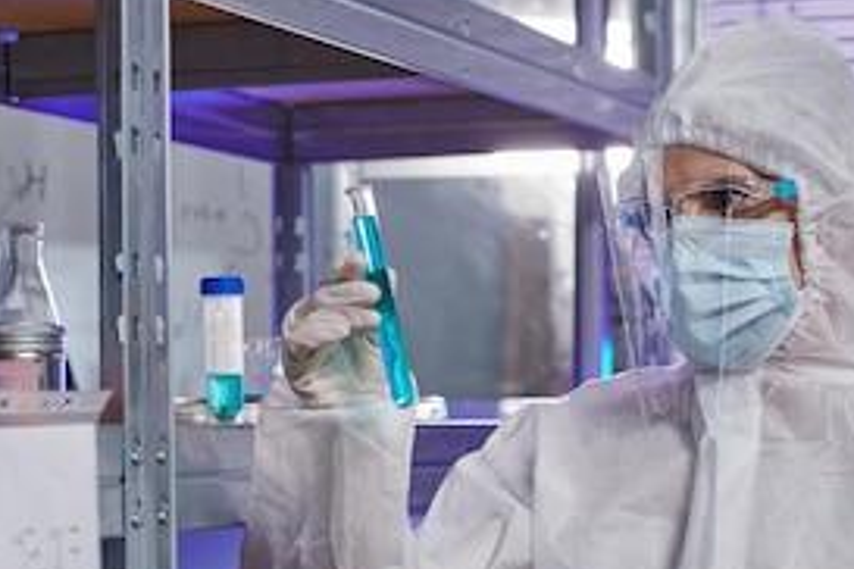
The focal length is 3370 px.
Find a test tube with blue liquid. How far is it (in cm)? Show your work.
Pixel: (386, 304)
Opposite edges: (358, 186), (405, 407)
Size in pixels = sqrt((405 - 358)^2 + (407 - 186)^2) = 226 px
Actual size ≈ 16.6 cm
Distance = focal length * actual size / size in pixels = 3370 * 16.6 / 226 = 247.5 cm
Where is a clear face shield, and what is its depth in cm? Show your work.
Pixel: (705, 267)
Opposite edges: (633, 167), (752, 367)
Size in pixels = sqrt((752 - 633)^2 + (367 - 167)^2) = 233 px
Actual size ≈ 17.7 cm
Distance = focal length * actual size / size in pixels = 3370 * 17.7 / 233 = 256.0 cm
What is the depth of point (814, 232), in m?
2.58
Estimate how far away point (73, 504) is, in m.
2.10
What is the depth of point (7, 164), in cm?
324.1
